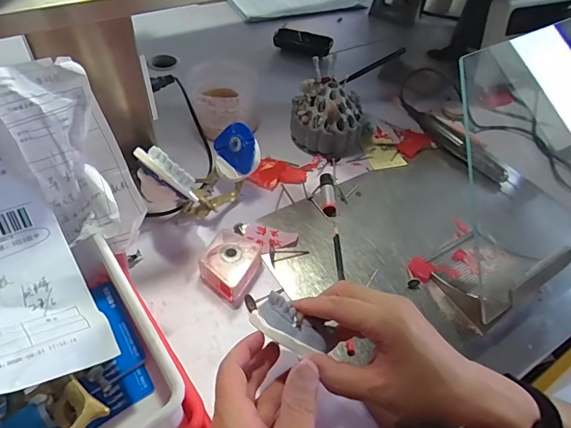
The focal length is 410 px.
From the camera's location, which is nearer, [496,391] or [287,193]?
[496,391]

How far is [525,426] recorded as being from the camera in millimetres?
284

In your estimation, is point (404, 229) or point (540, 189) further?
point (540, 189)

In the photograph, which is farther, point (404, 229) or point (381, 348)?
point (404, 229)

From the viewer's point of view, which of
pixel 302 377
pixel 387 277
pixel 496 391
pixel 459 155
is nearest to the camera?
pixel 302 377

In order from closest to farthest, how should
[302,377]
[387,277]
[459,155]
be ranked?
[302,377] < [387,277] < [459,155]

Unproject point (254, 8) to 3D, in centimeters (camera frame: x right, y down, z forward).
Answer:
(-7.3, -48.9, 97.6)

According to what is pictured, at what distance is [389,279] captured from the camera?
0.466 meters

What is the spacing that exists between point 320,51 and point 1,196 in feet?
2.112

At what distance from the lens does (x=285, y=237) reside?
0.488m

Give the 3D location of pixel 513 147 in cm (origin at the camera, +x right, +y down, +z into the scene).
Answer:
(34.4, -10.1, 61.9)

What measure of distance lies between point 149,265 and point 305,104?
0.305m

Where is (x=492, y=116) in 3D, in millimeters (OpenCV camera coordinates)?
(355, -168, 703)

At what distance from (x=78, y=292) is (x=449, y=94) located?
0.637 m

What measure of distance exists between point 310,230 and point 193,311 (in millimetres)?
168

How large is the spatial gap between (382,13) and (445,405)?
0.926 meters

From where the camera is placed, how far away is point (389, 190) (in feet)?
1.854

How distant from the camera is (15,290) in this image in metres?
0.261

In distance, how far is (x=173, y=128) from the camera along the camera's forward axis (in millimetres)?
565

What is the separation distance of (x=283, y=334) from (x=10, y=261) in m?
0.192

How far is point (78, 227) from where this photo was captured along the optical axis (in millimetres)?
308

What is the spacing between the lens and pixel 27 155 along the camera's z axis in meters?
0.267

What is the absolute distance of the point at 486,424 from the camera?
281mm
